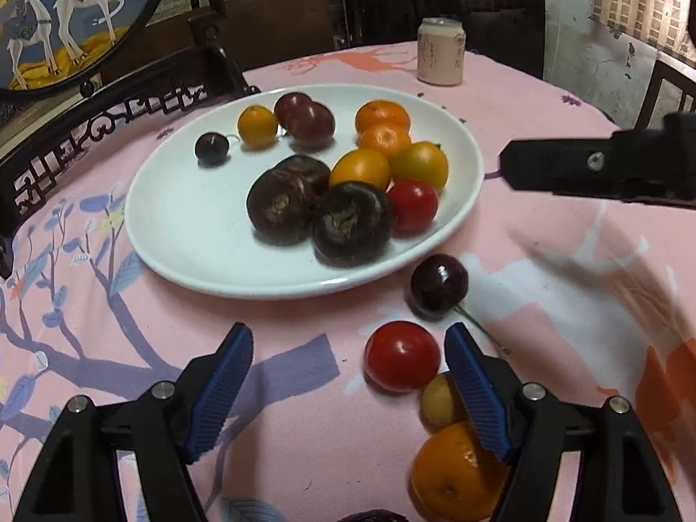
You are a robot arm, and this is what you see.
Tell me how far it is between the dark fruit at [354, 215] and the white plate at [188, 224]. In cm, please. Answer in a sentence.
The 3D distance between the dark fruit at [354, 215] and the white plate at [188, 224] comes to 12.1 centimeters.

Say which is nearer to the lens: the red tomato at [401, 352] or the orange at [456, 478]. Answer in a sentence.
In the depth comparison of the red tomato at [401, 352] and the orange at [456, 478], the closer one is the orange.

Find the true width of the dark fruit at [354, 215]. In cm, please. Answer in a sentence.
The real width of the dark fruit at [354, 215] is roughly 4.1 centimeters.

